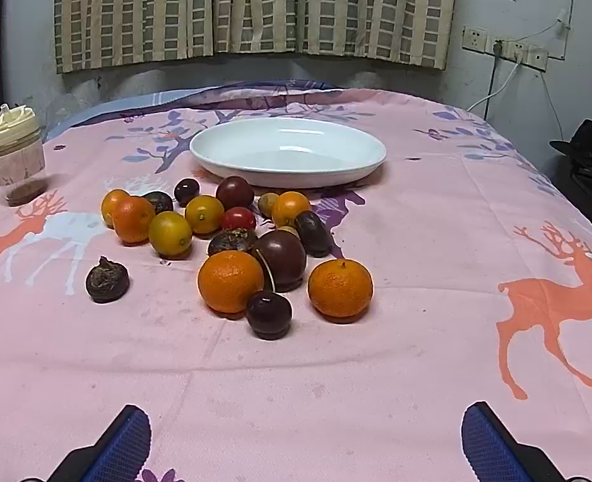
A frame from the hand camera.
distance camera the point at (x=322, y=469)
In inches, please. The depth is 6.1 inches.
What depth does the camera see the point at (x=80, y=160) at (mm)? I'd estimate 541 millimetres.
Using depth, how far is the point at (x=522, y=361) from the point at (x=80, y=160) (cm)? My estimate is 62.5 centimetres.
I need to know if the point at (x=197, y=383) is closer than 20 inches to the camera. Yes
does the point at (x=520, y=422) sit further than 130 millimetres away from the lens Yes
